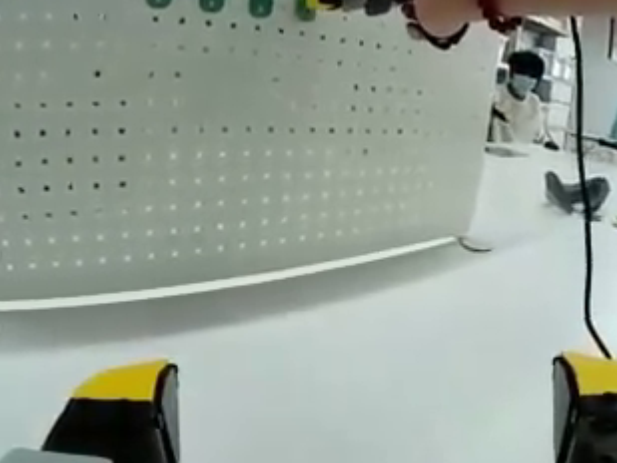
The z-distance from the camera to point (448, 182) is 60 centimetres.
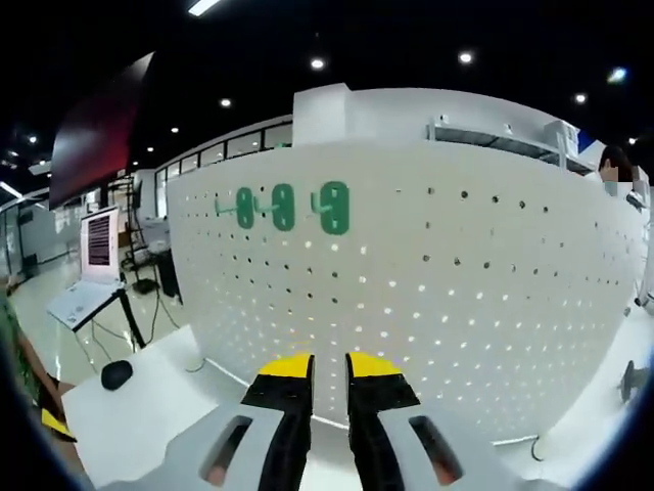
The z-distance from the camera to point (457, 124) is 187 centimetres.
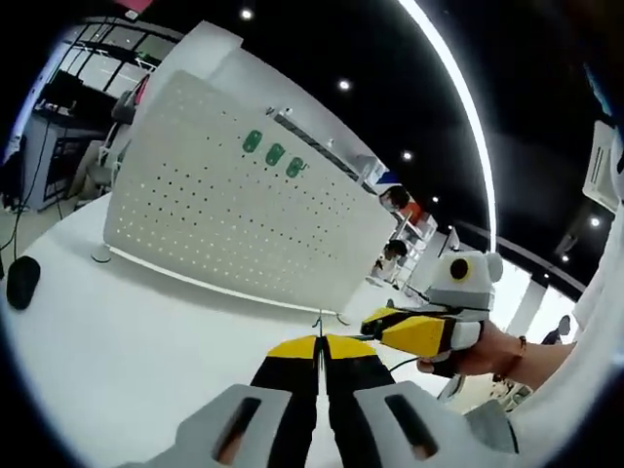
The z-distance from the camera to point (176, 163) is 28 centimetres.
